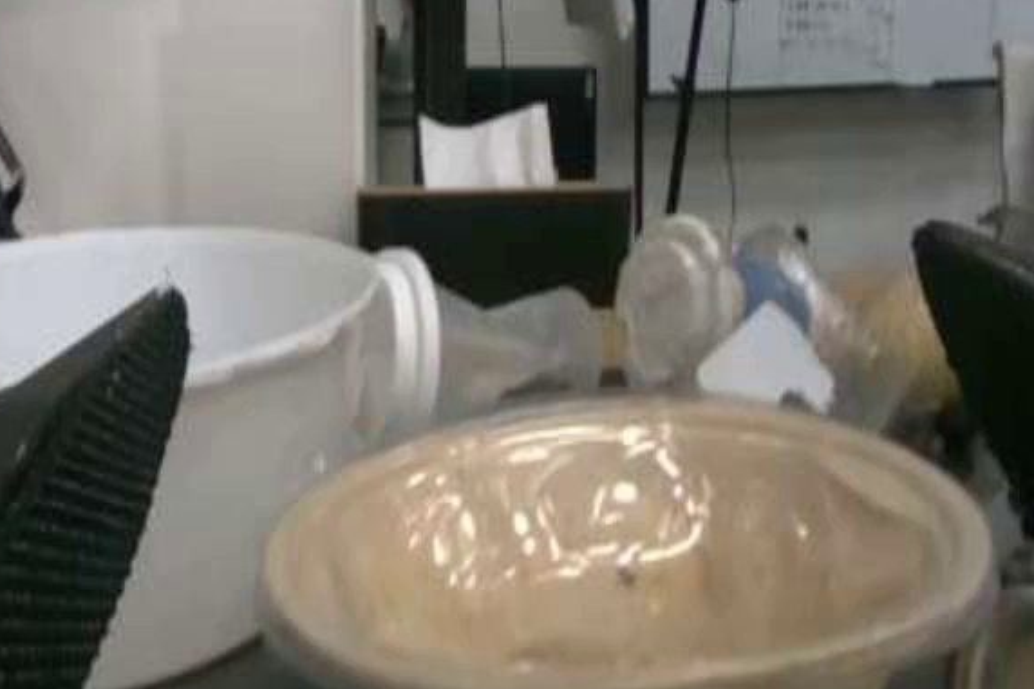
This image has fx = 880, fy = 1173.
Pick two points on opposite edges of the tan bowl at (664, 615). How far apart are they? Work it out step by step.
Actual size ≈ 17.1 cm
Opposite edges: (270, 635), (987, 600)
Size in the image = √((987 - 270)² + (635 - 600)²) = 718 px
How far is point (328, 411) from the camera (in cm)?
32.0
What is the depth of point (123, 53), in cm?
75.8
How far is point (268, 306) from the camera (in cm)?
44.6
